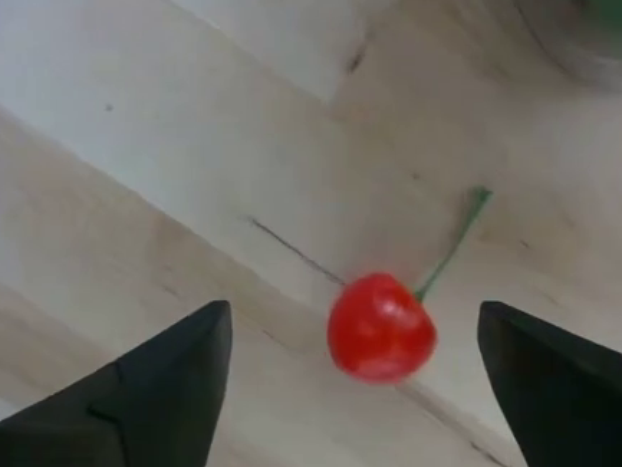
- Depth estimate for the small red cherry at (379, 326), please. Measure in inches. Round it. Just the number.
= 4
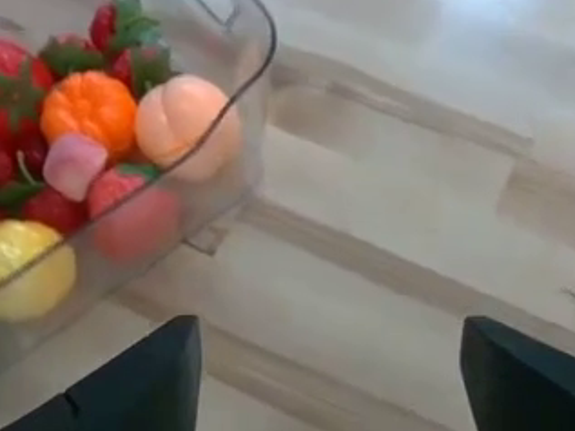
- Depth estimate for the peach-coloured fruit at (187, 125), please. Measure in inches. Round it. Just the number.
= 12
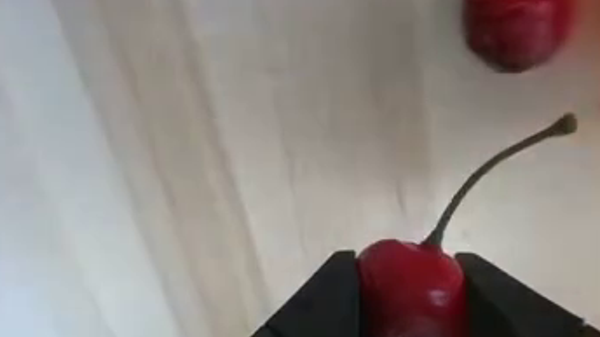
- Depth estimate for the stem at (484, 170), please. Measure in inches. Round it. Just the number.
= 5
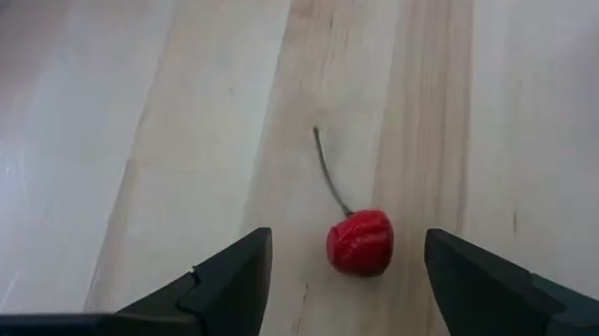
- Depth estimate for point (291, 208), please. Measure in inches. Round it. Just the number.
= 5
